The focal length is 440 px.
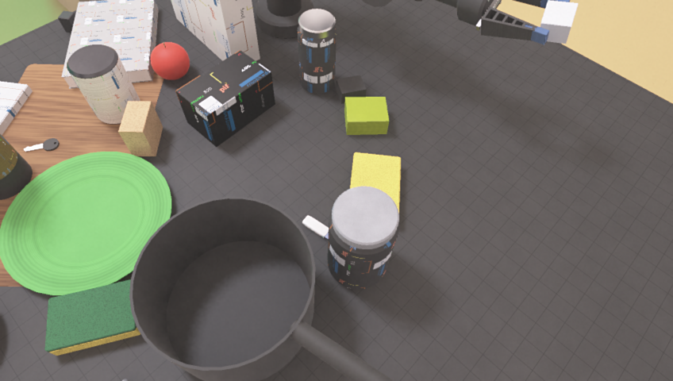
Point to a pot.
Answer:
[232, 294]

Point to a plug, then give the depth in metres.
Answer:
(316, 226), 0.640 metres

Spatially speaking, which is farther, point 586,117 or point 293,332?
point 586,117

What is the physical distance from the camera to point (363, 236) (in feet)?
1.595

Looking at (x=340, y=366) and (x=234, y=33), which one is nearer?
(x=340, y=366)

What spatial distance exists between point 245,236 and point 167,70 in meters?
0.346

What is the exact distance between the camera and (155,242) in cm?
51.2

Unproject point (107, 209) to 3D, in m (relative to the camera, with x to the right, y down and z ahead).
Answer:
(-0.336, 0.029, 0.647)

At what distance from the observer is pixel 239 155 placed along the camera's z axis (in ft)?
2.339

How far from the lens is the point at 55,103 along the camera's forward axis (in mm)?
759

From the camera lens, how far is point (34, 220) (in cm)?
63.0

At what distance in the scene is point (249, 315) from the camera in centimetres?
57.1

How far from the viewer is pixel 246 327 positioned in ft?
1.847

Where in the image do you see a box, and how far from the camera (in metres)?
[140, 128], 0.655 metres

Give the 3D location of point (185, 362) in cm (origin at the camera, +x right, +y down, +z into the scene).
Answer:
(-18.5, 21.0, 53.8)

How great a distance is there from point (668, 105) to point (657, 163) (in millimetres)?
150

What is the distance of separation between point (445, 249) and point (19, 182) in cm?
63.6

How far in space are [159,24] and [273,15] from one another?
0.233 m

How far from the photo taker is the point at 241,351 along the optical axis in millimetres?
547

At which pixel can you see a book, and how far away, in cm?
(118, 32), 82.0 cm
